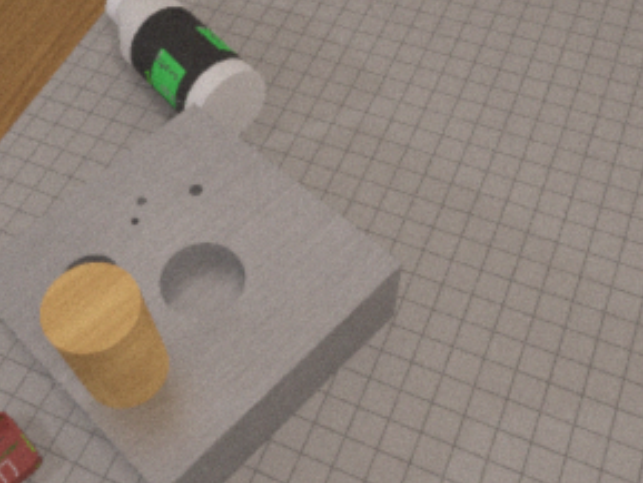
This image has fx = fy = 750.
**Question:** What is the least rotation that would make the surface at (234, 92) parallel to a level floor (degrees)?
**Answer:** 90 deg

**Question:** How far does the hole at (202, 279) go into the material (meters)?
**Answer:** 0.018 meters

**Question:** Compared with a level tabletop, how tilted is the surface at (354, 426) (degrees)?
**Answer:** 0 deg

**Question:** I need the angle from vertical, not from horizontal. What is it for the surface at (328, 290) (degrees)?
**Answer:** 90 deg

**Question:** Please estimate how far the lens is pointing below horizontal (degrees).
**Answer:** 58 deg

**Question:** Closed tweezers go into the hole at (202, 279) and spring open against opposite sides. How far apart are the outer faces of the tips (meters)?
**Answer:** 0.047 meters

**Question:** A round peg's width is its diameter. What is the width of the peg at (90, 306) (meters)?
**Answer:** 0.044 meters

